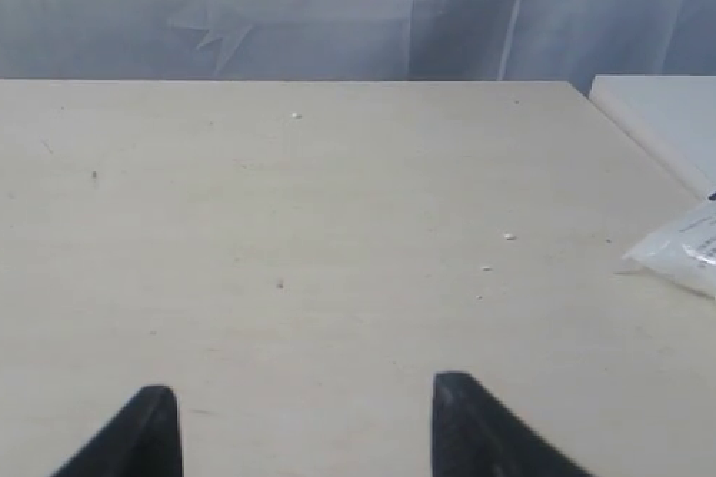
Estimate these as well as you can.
[request] My fingers vs the plastic bag @ (706,250): how far apart, left to right?
[reply] right 21.9 cm
[request] How far should the end effector advance along its axis to be level with the plastic bag @ (706,250)?
[reply] 25.2 cm
